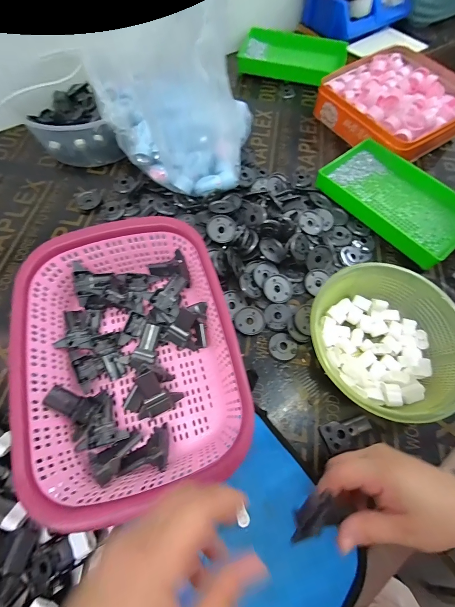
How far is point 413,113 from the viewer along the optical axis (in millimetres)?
496

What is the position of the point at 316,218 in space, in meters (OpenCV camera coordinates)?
(0.144, -0.137, 0.452)

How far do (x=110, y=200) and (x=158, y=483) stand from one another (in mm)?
448

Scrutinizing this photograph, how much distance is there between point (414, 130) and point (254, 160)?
286 millimetres

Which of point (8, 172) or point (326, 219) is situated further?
point (8, 172)

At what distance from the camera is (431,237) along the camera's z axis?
465 millimetres

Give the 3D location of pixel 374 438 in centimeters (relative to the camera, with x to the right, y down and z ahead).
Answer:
(18.0, 16.5, 34.3)

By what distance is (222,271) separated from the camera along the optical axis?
407 mm

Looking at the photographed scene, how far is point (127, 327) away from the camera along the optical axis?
0.366 metres

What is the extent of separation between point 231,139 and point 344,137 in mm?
272

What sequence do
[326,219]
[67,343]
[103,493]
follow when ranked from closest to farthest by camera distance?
1. [103,493]
2. [67,343]
3. [326,219]

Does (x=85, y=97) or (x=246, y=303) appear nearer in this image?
(x=246, y=303)

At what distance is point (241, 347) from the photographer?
39.4 cm

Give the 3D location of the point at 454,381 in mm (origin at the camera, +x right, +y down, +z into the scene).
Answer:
(267, 92, 330)

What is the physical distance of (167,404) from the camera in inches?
12.74

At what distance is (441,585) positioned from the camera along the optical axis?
732 mm

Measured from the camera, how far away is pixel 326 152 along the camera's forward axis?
57.3 centimetres

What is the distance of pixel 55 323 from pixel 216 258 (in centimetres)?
22.6

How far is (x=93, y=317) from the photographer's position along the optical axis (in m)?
0.381

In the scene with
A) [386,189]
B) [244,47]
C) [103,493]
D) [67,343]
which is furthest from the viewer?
[244,47]

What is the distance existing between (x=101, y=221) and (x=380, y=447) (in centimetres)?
49.7

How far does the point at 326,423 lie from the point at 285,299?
0.172 m

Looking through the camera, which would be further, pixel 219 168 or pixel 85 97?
pixel 85 97
